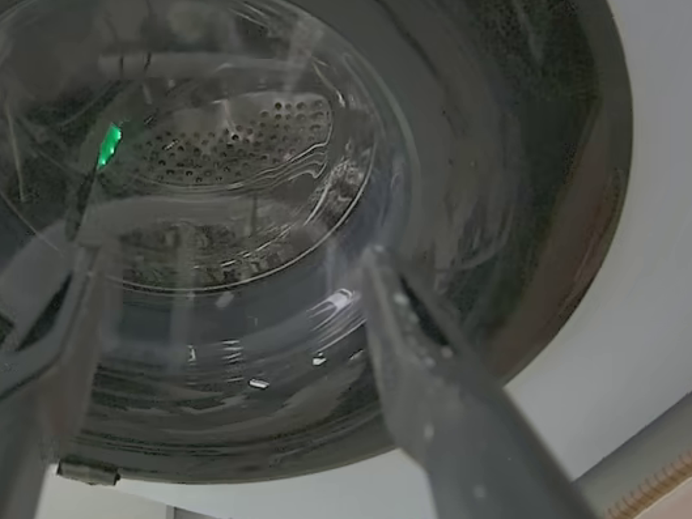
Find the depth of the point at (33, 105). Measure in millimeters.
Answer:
356 mm
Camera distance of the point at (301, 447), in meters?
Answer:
0.513 m
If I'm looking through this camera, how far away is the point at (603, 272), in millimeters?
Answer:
490 mm
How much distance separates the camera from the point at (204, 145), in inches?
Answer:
16.2 in
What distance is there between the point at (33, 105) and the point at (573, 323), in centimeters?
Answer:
40.8 cm
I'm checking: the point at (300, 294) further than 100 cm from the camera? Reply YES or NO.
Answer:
NO
